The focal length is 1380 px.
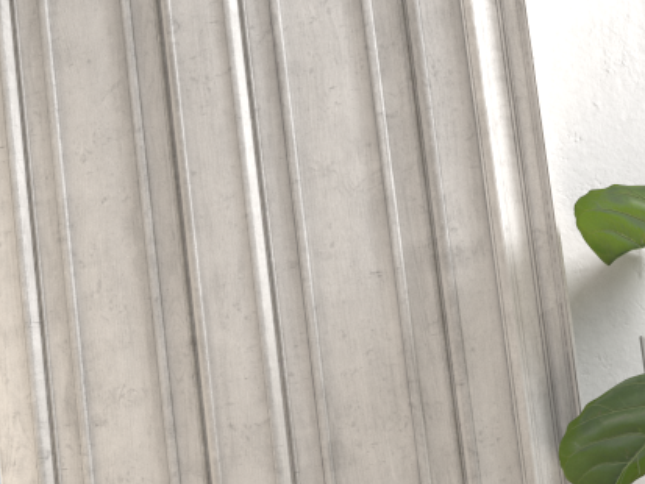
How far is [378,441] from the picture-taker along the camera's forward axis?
8.66 feet

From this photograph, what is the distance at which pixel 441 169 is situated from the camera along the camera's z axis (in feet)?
8.78

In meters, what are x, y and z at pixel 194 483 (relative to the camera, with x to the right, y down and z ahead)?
(-0.25, 0.48, 2.70)

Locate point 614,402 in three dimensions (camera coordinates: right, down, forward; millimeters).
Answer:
(491, 273, 2396)

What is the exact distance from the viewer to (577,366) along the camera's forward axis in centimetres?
255

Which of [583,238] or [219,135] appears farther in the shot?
[219,135]

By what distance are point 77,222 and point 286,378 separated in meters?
0.55

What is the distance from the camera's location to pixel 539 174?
8.65 ft

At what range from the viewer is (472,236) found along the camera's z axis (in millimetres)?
2645

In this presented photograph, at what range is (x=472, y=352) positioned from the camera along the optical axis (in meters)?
2.61

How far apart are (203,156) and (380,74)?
38 cm

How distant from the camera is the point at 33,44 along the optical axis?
9.53 feet

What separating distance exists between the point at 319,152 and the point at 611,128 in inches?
21.7

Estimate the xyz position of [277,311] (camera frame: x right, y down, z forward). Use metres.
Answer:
(-0.09, 0.14, 2.71)

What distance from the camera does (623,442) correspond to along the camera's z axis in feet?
7.95

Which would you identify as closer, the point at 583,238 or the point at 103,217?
the point at 583,238

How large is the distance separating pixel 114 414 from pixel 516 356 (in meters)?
0.80

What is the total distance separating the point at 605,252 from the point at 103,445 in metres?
1.04

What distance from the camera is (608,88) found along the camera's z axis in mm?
2732

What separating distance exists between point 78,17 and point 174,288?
2.01 feet

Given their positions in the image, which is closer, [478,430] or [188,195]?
[478,430]
